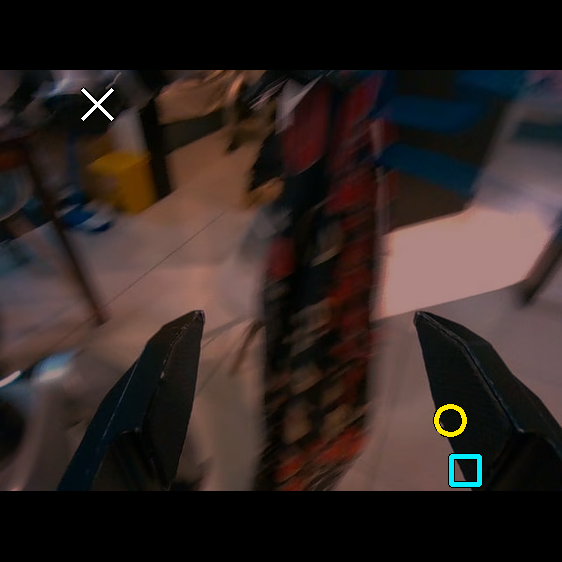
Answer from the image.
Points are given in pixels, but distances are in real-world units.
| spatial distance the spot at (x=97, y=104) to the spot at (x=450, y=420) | 43.0 centimetres. |
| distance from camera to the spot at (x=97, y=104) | 37.6 centimetres. |
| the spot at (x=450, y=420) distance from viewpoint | 9.3 centimetres. |
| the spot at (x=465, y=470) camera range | 8.4 centimetres. |
